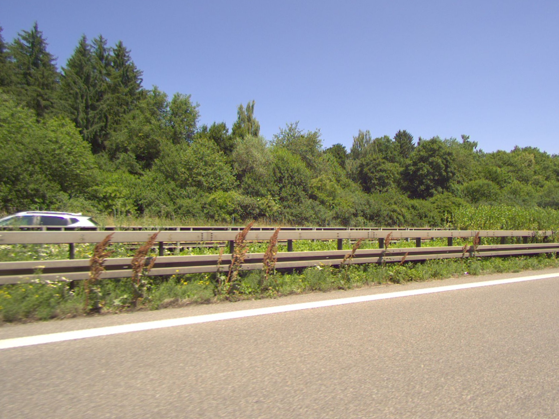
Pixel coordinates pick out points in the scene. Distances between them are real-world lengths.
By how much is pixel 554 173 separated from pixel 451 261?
89.8 metres

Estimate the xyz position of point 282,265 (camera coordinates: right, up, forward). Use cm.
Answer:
(6, -117, 746)

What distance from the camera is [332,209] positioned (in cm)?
4082

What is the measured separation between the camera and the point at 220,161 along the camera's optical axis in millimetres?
37215

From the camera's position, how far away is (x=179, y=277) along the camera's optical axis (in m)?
6.10

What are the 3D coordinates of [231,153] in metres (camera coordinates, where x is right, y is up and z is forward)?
(-5.65, 6.36, 41.02)

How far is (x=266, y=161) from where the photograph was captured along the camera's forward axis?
42136 mm

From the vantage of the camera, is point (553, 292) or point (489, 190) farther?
point (489, 190)

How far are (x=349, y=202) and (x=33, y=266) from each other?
129 ft

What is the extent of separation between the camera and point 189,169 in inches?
1444

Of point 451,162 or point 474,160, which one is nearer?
point 451,162

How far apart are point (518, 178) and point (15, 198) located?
281 ft

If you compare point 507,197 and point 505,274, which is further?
point 507,197

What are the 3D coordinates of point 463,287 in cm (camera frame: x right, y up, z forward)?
(389, -158, 721)

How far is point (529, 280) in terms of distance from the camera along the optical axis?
8.16 metres

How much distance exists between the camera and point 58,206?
95.5 ft

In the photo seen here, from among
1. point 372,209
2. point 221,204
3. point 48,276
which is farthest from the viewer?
point 372,209

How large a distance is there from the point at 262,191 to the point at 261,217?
2.80 m

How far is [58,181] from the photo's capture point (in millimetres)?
31876

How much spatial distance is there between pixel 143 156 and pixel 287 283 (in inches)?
1785

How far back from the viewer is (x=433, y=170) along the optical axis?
207 ft

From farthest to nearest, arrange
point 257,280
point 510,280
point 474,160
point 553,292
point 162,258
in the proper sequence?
point 474,160 → point 510,280 → point 553,292 → point 257,280 → point 162,258

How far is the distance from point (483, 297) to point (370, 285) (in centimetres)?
204
